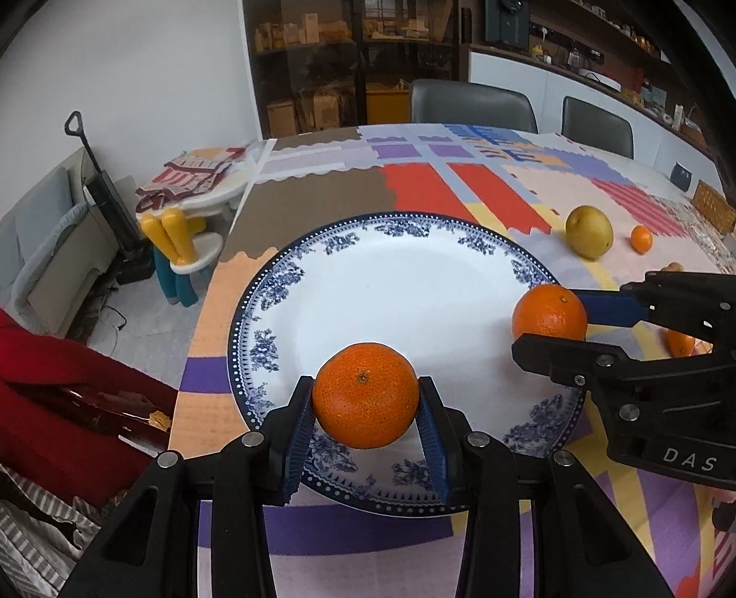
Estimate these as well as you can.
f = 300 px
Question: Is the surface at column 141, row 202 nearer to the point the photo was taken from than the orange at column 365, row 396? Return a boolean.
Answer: false

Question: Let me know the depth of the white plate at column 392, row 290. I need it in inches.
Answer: around 7.5 in

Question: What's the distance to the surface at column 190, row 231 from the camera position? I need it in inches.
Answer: around 40.9 in

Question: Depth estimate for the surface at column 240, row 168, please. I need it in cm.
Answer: around 102.9 cm

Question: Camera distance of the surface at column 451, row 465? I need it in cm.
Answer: around 6.7 cm

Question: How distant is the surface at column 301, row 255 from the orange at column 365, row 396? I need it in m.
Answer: around 0.142 m

